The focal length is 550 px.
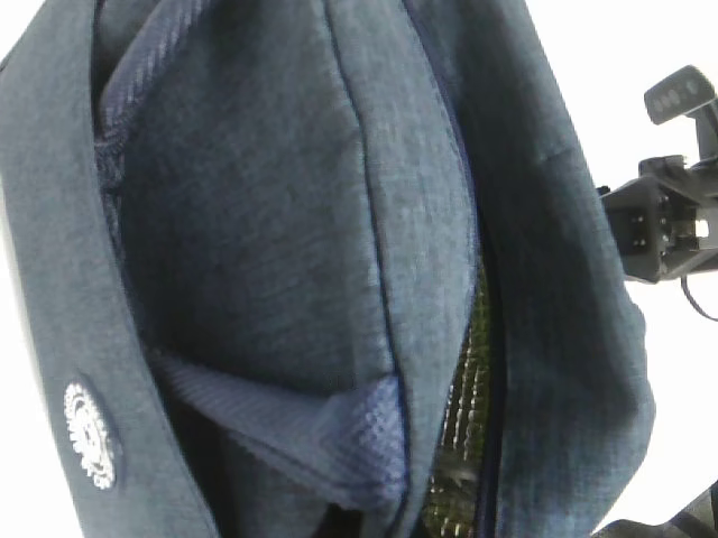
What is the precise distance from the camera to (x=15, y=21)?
0.956 feet

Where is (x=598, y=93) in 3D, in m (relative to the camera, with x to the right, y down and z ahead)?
(0.216, -0.142, 0.502)

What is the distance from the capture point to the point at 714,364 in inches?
17.90

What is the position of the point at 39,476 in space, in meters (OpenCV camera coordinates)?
(-0.144, 0.102, 0.251)

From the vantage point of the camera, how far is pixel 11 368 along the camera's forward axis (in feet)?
0.839

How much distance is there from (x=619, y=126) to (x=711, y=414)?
0.833 ft

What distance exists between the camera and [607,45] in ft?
1.713

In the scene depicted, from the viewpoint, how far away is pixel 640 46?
547mm

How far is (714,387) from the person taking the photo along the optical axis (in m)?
0.447

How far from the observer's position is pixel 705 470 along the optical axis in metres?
0.414

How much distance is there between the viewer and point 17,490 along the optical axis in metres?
0.245

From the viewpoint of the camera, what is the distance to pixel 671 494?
0.393 m

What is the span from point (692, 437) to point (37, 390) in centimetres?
43.8

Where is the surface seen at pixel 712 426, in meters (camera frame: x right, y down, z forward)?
(0.275, 0.137, 0.433)
